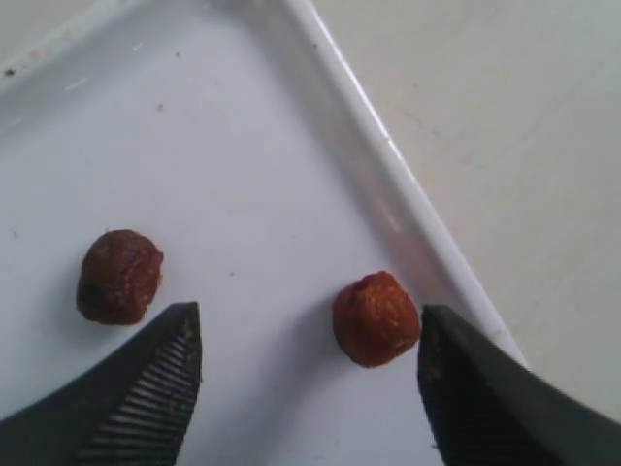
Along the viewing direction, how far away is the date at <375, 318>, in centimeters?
approximately 12.9 centimeters

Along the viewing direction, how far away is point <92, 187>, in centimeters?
approximately 14.7 centimeters

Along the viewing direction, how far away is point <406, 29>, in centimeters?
approximately 14.6 centimeters

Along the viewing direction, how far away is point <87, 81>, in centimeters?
approximately 14.4 centimeters

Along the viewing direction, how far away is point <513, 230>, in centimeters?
approximately 15.1 centimeters

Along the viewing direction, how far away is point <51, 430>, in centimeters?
approximately 6.5 centimeters

